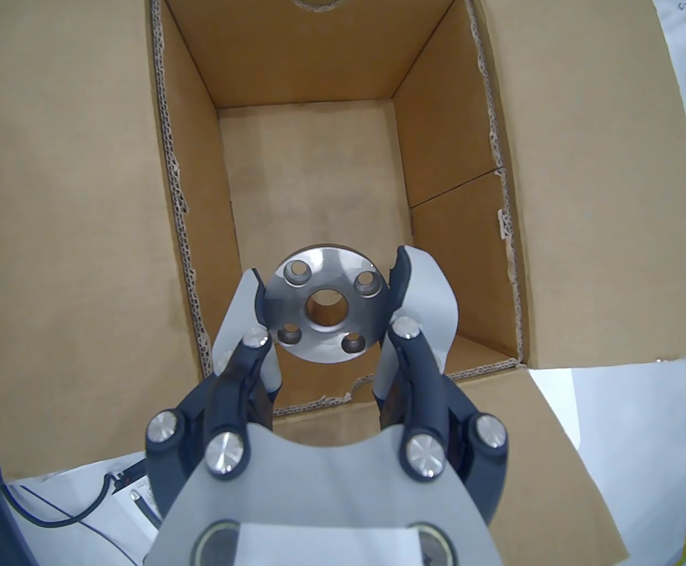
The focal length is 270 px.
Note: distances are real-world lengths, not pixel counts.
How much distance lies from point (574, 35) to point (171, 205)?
0.297 meters

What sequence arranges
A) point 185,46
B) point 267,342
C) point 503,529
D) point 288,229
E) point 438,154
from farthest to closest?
point 288,229 > point 438,154 > point 185,46 > point 503,529 > point 267,342

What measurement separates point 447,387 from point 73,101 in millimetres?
233

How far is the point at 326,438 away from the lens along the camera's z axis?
6.78 inches

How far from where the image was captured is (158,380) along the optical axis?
0.150 meters

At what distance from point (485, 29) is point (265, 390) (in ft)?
0.904

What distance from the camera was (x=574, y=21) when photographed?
0.158 meters

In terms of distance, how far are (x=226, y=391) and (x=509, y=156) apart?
22.4cm

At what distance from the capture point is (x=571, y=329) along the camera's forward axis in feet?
0.610

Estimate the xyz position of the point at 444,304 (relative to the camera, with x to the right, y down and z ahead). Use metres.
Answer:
(0.036, 0.008, 0.095)

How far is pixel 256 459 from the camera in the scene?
0.059 m

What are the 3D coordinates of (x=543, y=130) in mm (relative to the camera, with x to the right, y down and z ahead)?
(141, -107, 175)

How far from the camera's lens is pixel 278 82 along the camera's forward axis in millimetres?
262

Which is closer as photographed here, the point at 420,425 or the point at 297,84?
the point at 420,425

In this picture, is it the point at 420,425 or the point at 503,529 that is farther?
the point at 503,529

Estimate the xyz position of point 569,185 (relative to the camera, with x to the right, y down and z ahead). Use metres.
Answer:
(0.157, -0.068, 0.175)

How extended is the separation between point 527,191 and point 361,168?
0.194 metres

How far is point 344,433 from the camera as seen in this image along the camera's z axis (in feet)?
0.570

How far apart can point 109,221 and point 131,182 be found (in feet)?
0.084

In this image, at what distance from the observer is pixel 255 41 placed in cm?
20.5

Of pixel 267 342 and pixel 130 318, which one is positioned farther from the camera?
pixel 130 318

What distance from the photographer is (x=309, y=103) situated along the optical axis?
0.306 metres

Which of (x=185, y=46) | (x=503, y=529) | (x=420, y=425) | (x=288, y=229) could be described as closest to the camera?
(x=420, y=425)
